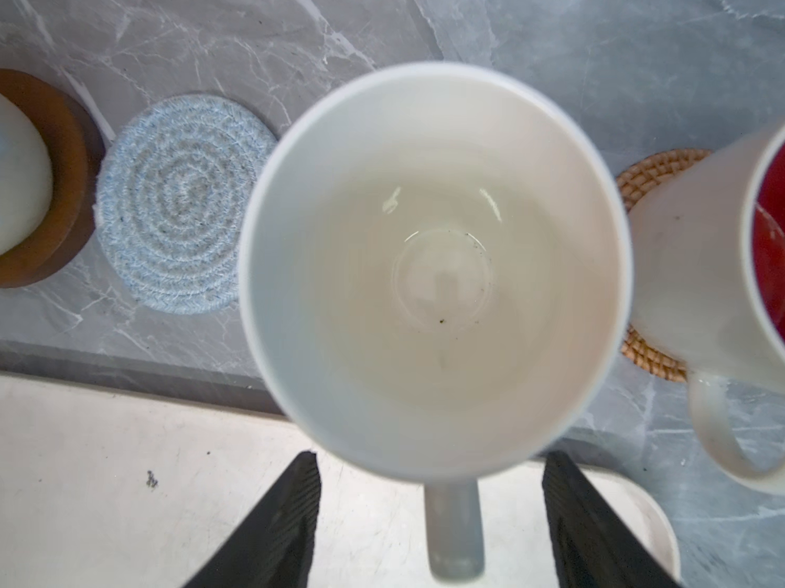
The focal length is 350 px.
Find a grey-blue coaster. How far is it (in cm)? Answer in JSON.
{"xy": [185, 159], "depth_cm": 18.5}
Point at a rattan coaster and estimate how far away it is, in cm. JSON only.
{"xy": [646, 174], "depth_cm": 17.6}
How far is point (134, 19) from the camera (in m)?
0.200
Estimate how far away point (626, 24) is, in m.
0.187
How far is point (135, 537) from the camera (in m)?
0.177
